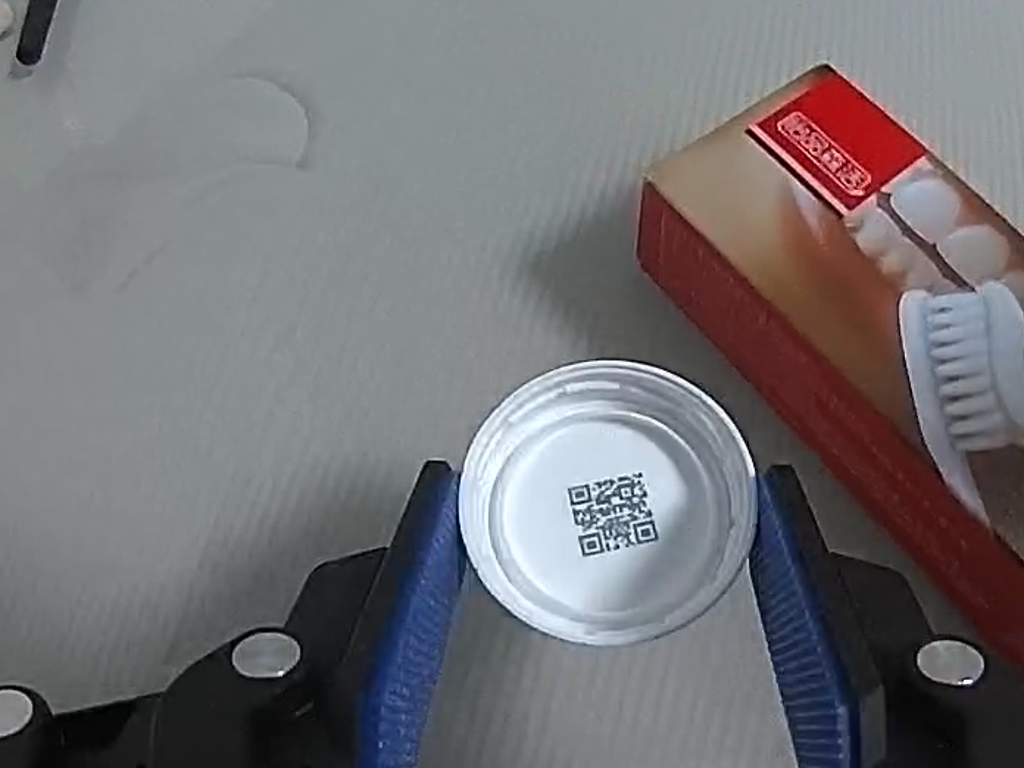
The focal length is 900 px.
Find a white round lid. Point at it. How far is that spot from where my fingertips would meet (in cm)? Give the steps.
Where the fingertips would meet: pixel (607, 496), depth ≈ 13.1 cm
White round lid: pixel (603, 481), depth ≈ 12.5 cm
Forward = object depth - fingertip depth = 12.5 - 13.1 = -0.6 cm
Right of the fingertips ≈ -0.1 cm
Down from the fingertips ≈ -0.4 cm
Straight-line distance = sqrt(forward^2 + right^2 + down^2) = sqrt((-0.6)^2 + (-0.1)^2 + (-0.4)^2) = 0.7 cm
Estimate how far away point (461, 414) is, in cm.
18.6
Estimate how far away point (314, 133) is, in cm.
22.7
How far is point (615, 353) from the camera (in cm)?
19.4
